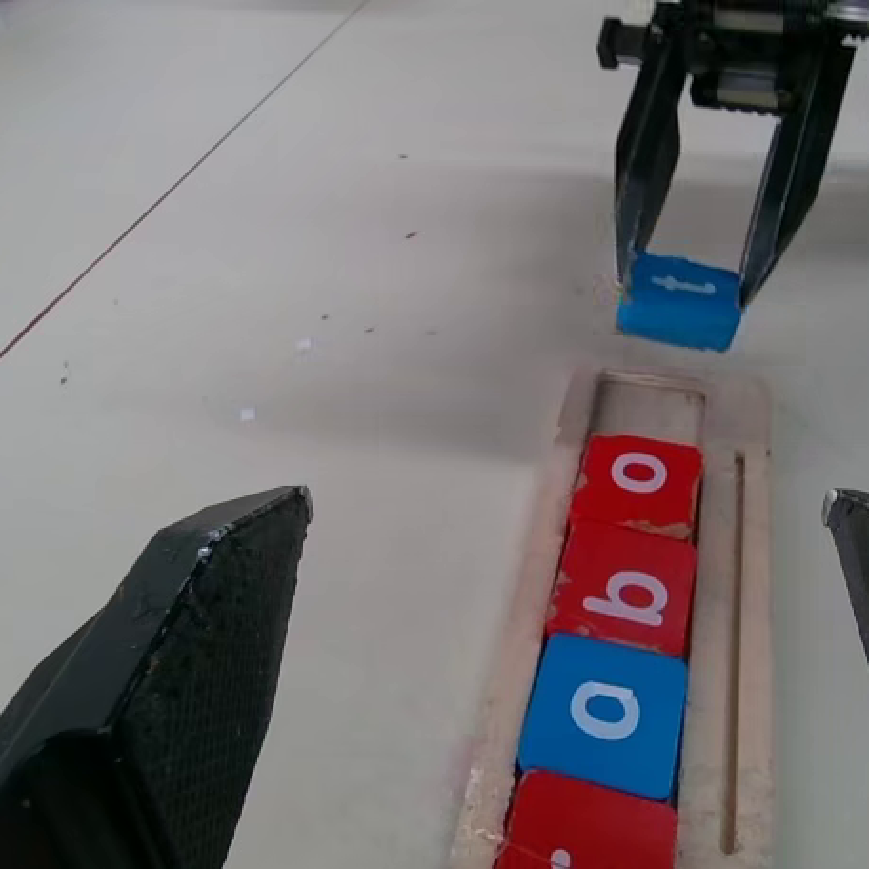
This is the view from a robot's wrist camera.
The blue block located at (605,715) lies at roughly 157 mm from the camera.
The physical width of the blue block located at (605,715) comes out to 31 mm.
